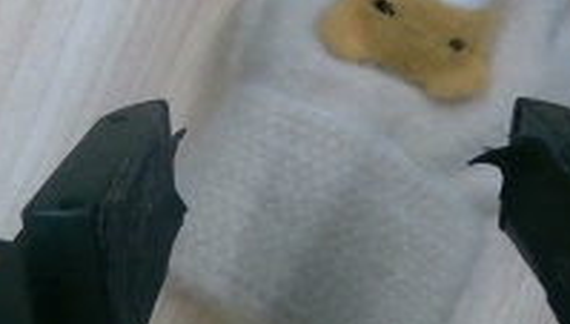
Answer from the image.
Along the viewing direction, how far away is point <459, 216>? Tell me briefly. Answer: The range from the camera to point <459, 216> is 16.7 centimeters.
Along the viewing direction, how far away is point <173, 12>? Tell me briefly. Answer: The range from the camera to point <173, 12> is 19.5 centimeters.
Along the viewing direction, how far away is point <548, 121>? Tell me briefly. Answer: The range from the camera to point <548, 121> is 9.5 centimeters.
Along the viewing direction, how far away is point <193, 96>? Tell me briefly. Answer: The range from the camera to point <193, 96> is 18.7 centimeters.
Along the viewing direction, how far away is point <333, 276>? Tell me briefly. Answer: The range from the camera to point <333, 276> is 15.7 centimeters.
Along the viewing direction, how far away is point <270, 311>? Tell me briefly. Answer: The range from the camera to point <270, 311> is 15.5 centimeters.
